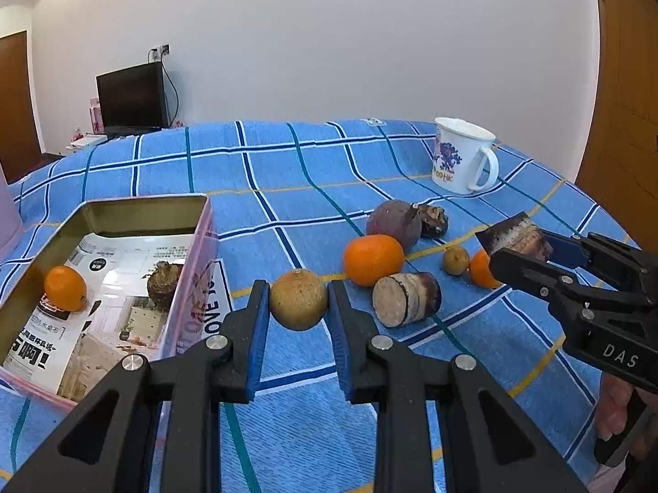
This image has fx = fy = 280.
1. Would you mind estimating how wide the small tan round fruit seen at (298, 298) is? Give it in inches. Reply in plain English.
The small tan round fruit seen at (298, 298) has a width of 0.9 inches.
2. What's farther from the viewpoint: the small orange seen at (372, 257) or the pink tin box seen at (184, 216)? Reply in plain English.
As for the small orange seen at (372, 257) and the pink tin box seen at (184, 216), the farther away is the pink tin box.
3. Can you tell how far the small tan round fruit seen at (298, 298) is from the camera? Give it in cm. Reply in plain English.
The camera sees the small tan round fruit seen at (298, 298) at a depth of 10.6 centimeters.
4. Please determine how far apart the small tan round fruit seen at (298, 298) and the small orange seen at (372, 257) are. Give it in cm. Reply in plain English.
The straight-line distance between the small tan round fruit seen at (298, 298) and the small orange seen at (372, 257) is 10.8 centimeters.
